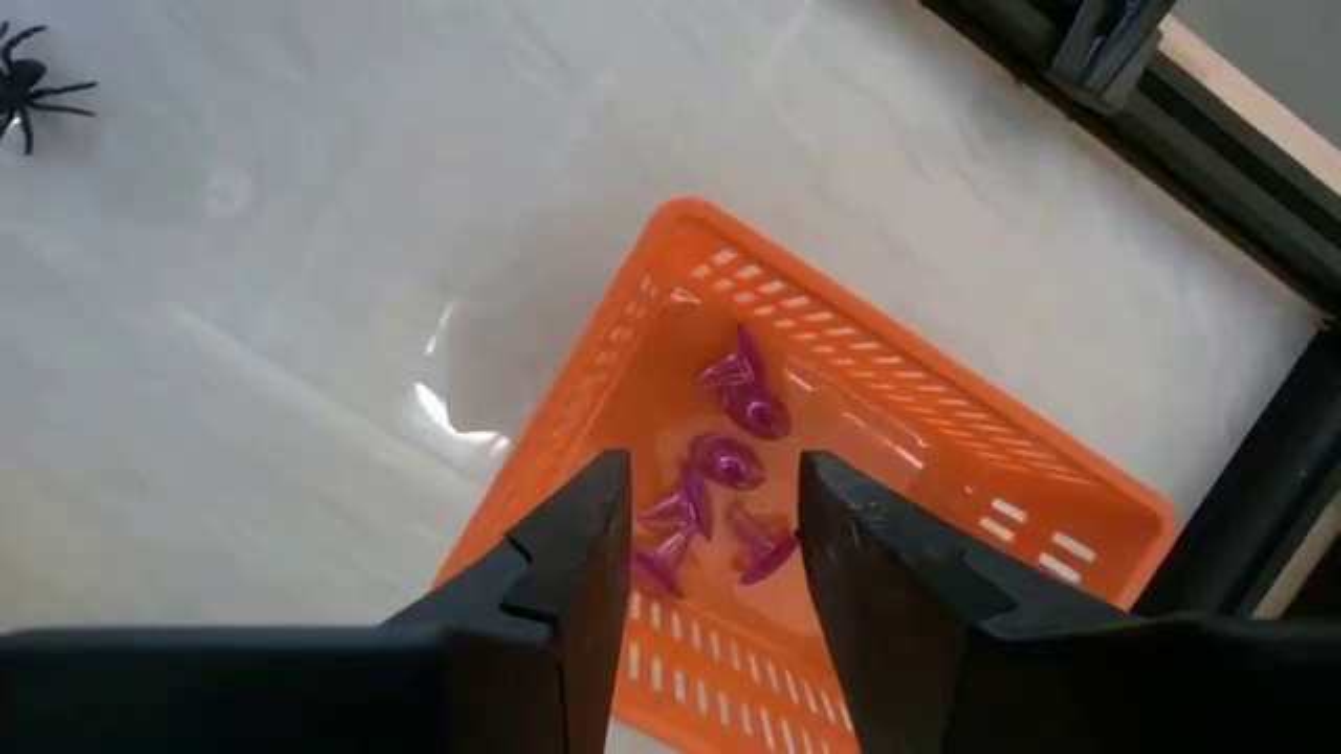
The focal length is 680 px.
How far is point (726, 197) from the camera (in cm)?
20.3
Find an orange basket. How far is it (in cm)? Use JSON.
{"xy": [728, 683], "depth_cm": 19.1}
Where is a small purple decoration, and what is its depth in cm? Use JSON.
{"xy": [728, 461], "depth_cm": 21.0}
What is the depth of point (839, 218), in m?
0.208
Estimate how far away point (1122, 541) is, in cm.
17.4
